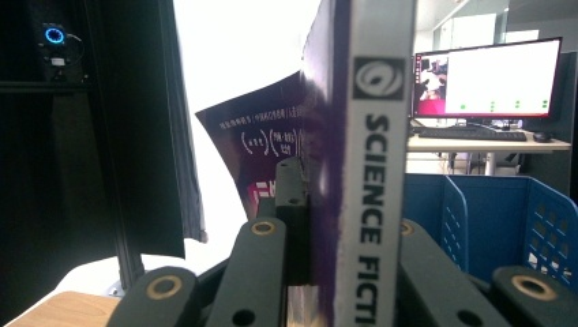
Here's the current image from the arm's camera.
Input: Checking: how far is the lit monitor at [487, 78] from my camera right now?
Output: 149 cm.
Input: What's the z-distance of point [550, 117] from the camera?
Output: 140 cm.
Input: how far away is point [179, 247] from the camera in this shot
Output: 152 cm.
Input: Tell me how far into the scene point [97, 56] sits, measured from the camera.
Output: 130 cm.
